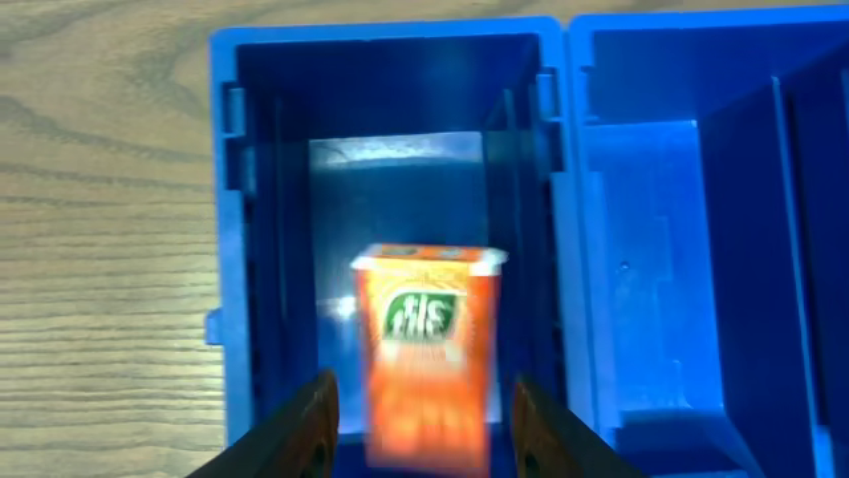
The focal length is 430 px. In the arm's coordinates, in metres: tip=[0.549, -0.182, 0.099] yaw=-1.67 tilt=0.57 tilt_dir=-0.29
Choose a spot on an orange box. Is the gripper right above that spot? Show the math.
Orange box: at (427, 347)
Going straight down, the gripper lands at: (408, 359)
Gap right in the picture ≈ 0.007 m
Gap up in the picture ≈ 0.004 m
Picture right, in the arm's axes = (cos(yaw), sin(yaw)) = (cos(-1.67), sin(-1.67)) = (-0.099, -0.995)
Picture up, in the arm's axes = (-sin(yaw), cos(yaw)) = (0.995, -0.099)
Move = gap right · picture right + gap up · picture up = 0.007 · (-0.099, -0.995) + 0.004 · (0.995, -0.099) = (0.003, -0.007) m
New position = tip + move = (0.549, -0.182) + (0.003, -0.007) = (0.552, -0.189) m
Length of the move = √(0.003² + (-0.007)²) = 0.008 m
Lined up (within 0.02 m)? 0.008 < 0.02, so yes
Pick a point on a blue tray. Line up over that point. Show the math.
Blue tray: at (399, 41)
Going straight down, the gripper lands at: (408, 359)
Gap right in the picture ≈ -0.005 m
Gap up in the picture ≈ 0.094 m
Picture right, in the arm's axes = (cos(yaw), sin(yaw)) = (cos(-1.67), sin(-1.67)) = (-0.099, -0.995)
Picture up, in the arm's axes = (-sin(yaw), cos(yaw)) = (0.995, -0.099)
Move = gap right · picture right + gap up · picture up = -0.005 · (-0.099, -0.995) + 0.094 · (0.995, -0.099) = (0.094, -0.004) m
New position = tip + move = (0.549, -0.182) + (0.094, -0.004) = (0.643, -0.186) m
Length of the move = √(0.094² + (-0.004)²) = 0.094 m
Lined up already (within 0.02 m)? 0.094 ≥ 0.02, so no
